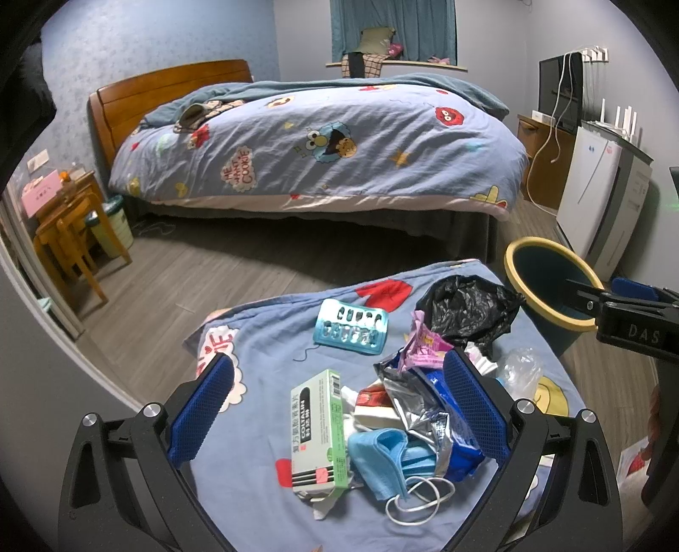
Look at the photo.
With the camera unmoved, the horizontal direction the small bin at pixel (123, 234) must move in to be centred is right.
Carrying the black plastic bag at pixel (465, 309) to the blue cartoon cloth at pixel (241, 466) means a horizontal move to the left in the frame.
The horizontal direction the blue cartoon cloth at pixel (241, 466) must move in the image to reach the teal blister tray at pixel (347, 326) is right.
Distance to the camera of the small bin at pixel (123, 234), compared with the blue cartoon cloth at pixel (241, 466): farther.
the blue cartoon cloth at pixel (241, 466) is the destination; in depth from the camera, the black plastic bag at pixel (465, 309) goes closer
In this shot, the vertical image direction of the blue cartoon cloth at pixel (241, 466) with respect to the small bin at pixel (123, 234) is down.
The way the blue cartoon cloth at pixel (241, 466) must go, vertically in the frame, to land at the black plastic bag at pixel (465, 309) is up.
